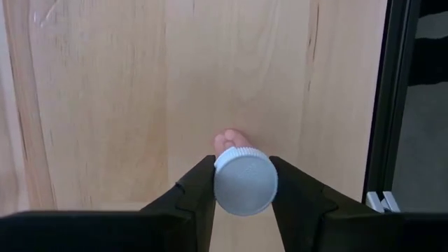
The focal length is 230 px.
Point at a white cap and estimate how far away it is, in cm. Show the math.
Position in the image: (246, 177)
Edge pixels: (246, 147), (246, 215)
Size in pixels = 215 − 147 = 68 px
True size ≈ 2.6 cm
Distance = focal length × true size / size in pixels = 230 × 2.6 / 68 = 8.8 cm
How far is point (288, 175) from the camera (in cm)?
8.2
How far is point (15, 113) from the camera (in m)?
0.13
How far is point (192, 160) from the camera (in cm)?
15.0
